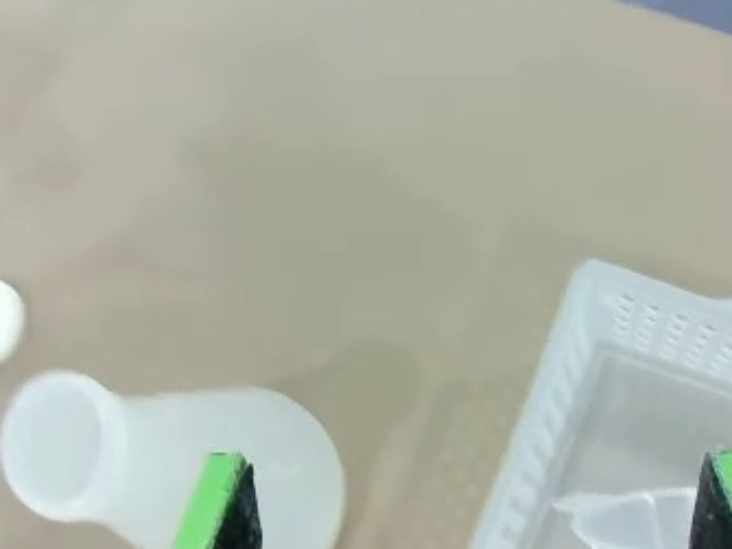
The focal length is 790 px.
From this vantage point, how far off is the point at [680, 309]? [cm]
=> 30.1 cm
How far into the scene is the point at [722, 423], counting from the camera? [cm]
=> 34.3 cm
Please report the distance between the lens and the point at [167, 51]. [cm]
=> 50.6 cm
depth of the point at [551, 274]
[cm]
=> 38.9 cm
